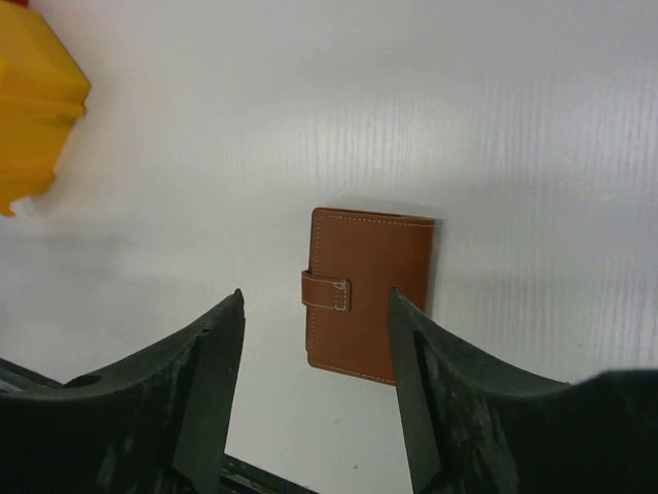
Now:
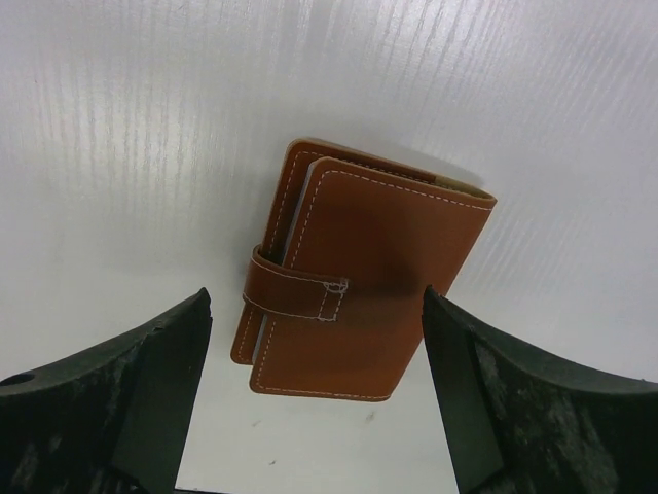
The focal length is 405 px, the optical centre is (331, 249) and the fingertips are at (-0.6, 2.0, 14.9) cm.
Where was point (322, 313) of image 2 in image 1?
[337, 304]
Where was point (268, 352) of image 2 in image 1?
[313, 334]
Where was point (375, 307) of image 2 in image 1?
[369, 299]
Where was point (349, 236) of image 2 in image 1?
[341, 252]
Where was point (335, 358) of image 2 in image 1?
[353, 341]
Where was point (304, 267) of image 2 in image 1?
[323, 273]
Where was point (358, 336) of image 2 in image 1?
[364, 322]
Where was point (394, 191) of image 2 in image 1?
[361, 222]
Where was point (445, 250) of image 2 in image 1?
[408, 256]
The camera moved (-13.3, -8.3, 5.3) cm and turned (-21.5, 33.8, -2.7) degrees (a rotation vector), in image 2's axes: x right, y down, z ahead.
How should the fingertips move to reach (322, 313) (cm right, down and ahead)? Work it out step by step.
In image 1: (337, 304)
Lens distortion: small
Without the rotation = (337, 304) rotated by (21.5, -33.8, 2.7) degrees = (63, 134)
Shift in x = 63 − 322 = -259 px
Pixels from centre = 63 − 331 = -268 px
Depth = (focal length × move right − pixels from centre × move ahead) ÷ shift = (405 × (-13.3) − (-268) × 5.3) ÷ (-259) = (-5386.5 − (-1420.4)) ÷ (-259) = -3966.1 ÷ (-259) = 15.3 cm
Right of the camera = (x − centre x) × depth ÷ focal length = (322 − 331) × 15.3 ÷ 405 = -0.3 cm
Down from the camera = (y − centre y) × depth ÷ focal length = (313 − 249) × 15.3 ÷ 405 = 2.4 cm
Offset = (right, down, depth) − fingertips = (-0.3, 2.4, 15.3) − (-0.6, 2.0, 14.9) = (0.3, 0.4, 0.4) cm
Between the fingers? yes
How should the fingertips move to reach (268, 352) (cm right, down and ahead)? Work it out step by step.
In image 1: (313, 334)
Lens distortion: small
Without the rotation = (313, 334) rotated by (21.5, -33.8, 2.7) degrees = (30, 169)
Shift in x = 30 − 268 = -238 px
Pixels from centre = 30 − 331 = -301 px
Depth = (focal length × move right − pixels from centre × move ahead) ÷ shift = (405 × (-13.3) − (-301) × 5.3) ÷ (-238) = (-5386.5 − (-1595.3)) ÷ (-238) = -3791.2 ÷ (-238) = 15.9 cm
Right of the camera = (x − centre x) × depth ÷ focal length = (268 − 331) × 15.9 ÷ 405 = -2.5 cm
Down from the camera = (y − centre y) × depth ÷ focal length = (352 − 249) × 15.9 ÷ 405 = 4.0 cm
Offset = (right, down, depth) − fingertips = (-2.5, 4.0, 15.9) − (-0.6, 2.0, 14.9) = (-1.9, 2.0, 1.0) cm
Between the fingers? no
